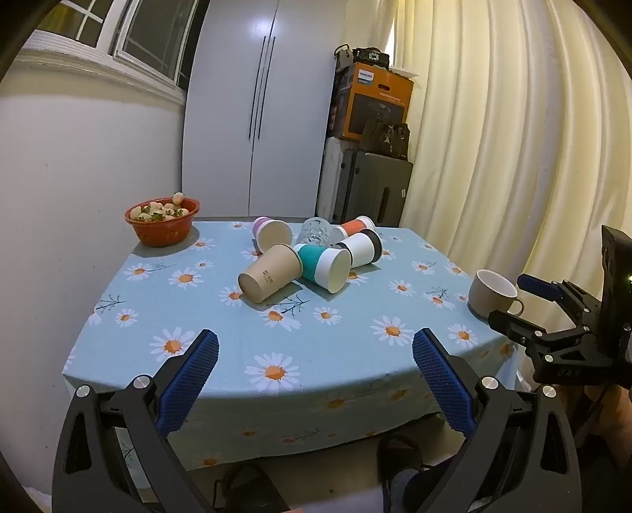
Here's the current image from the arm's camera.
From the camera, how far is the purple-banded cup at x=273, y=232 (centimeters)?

47.4 centimeters

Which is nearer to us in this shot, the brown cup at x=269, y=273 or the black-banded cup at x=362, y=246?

The brown cup

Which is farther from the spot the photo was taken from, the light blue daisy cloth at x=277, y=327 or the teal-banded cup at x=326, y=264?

The teal-banded cup

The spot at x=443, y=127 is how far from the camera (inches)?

42.6 inches

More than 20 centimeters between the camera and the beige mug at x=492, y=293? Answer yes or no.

Yes

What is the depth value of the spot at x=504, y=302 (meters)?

0.343 meters

